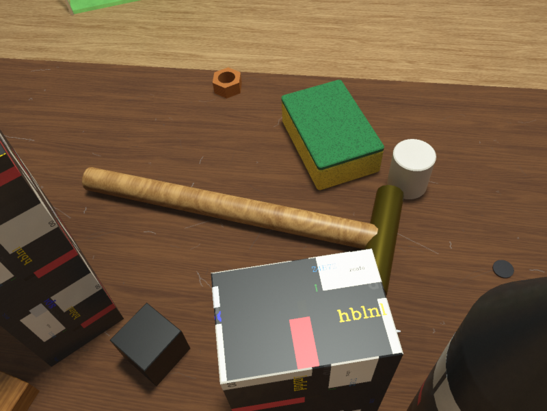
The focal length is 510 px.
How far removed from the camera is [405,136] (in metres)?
0.571

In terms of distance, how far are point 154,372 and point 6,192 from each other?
19.0 cm

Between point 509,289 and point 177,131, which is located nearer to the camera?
point 509,289

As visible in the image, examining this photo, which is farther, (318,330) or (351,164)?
(351,164)

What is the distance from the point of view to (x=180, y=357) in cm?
43.4

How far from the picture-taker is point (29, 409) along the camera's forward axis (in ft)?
1.376

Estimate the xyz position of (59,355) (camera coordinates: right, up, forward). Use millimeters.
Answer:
(-181, -127, 435)

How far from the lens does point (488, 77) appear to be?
69.44 inches

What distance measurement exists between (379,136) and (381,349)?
353 millimetres

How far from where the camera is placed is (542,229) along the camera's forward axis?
49.4cm

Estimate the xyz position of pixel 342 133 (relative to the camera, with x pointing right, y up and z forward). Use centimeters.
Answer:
(7.0, 7.4, 52.6)

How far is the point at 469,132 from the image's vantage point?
0.570 m

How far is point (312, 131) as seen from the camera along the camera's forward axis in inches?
20.82

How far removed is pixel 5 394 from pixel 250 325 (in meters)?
0.257

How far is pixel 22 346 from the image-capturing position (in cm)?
45.1

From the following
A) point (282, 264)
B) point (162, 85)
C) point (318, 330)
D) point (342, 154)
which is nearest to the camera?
point (318, 330)

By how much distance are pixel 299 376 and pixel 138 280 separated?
0.262 m
